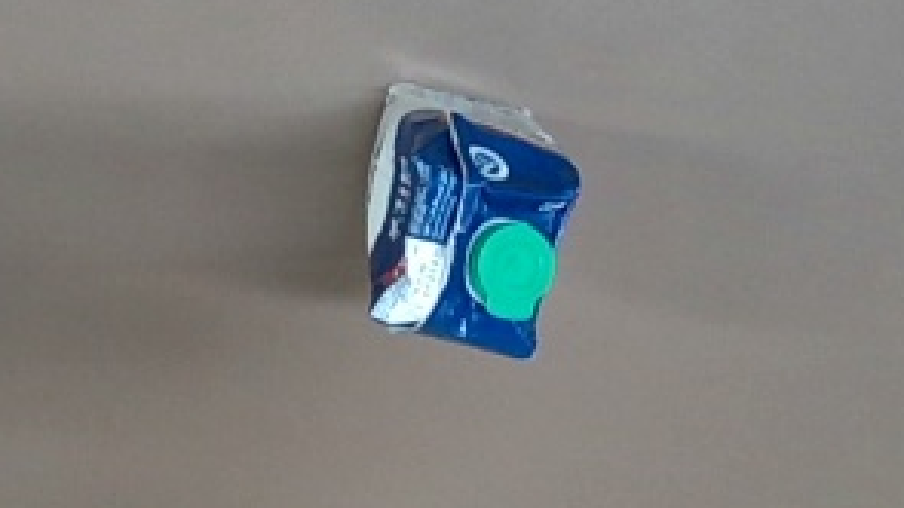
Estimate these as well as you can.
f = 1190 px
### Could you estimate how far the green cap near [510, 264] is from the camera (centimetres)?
Approximately 43.0 cm.

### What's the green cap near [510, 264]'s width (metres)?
About 0.032 m across.

